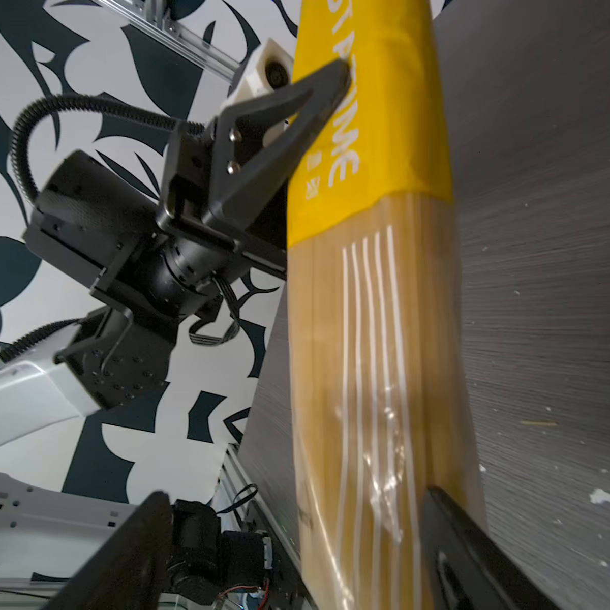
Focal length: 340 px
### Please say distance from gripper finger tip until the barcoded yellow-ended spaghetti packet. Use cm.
approximately 10.9 centimeters

